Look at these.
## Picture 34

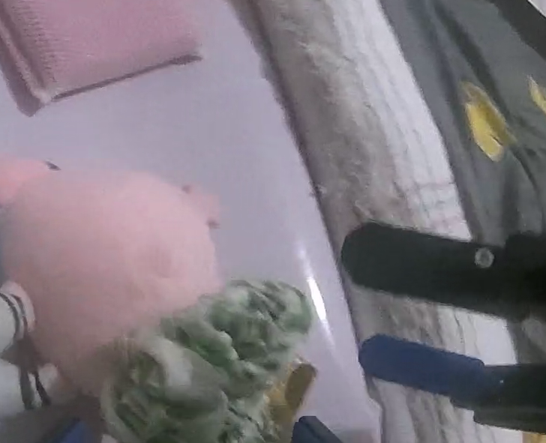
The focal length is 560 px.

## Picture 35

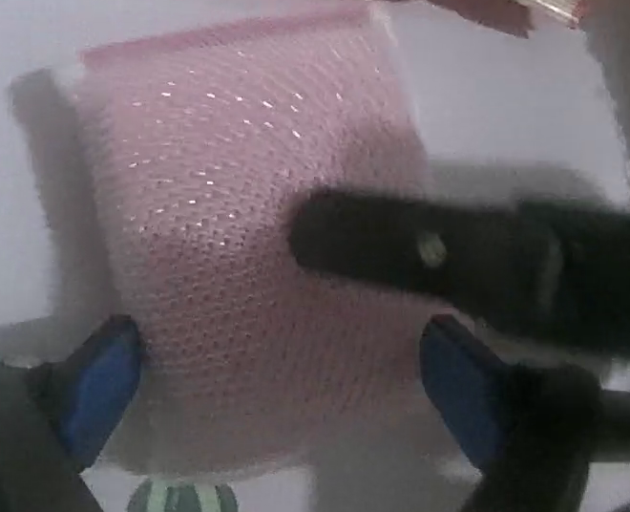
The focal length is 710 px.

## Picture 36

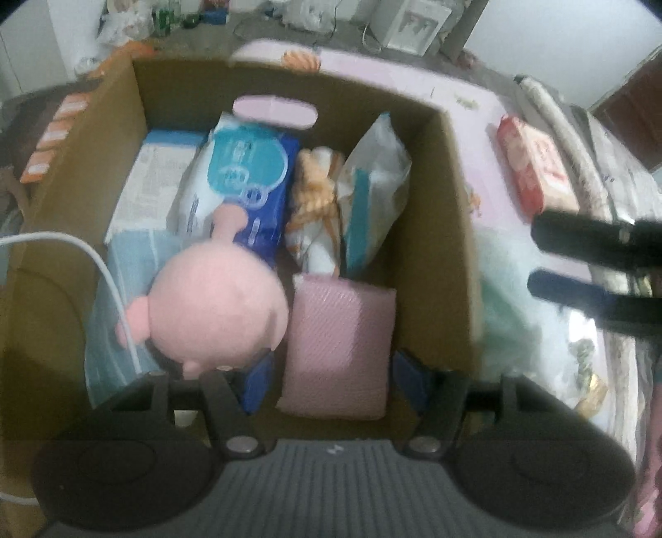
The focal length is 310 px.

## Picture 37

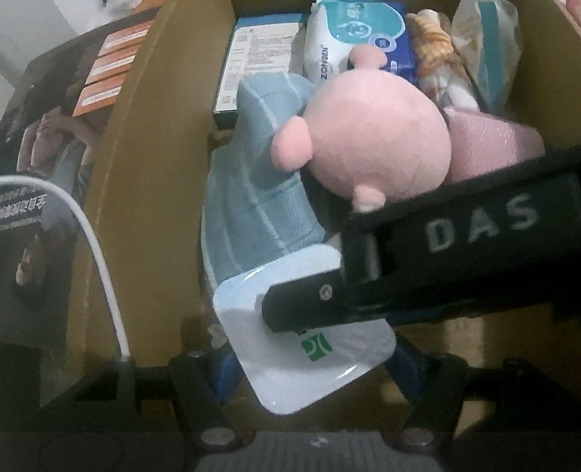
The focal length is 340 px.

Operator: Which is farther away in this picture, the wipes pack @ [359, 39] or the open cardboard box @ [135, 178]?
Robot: wipes pack
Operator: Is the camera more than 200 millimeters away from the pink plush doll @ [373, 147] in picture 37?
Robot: No
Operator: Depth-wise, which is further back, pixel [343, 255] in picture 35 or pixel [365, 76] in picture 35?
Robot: pixel [365, 76] in picture 35
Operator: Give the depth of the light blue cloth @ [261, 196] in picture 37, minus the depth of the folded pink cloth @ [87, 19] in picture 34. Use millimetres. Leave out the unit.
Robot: -81
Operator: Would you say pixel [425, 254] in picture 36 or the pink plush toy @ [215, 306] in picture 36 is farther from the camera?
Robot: pixel [425, 254] in picture 36
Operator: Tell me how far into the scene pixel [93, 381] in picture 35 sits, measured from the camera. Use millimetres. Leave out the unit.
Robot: 110
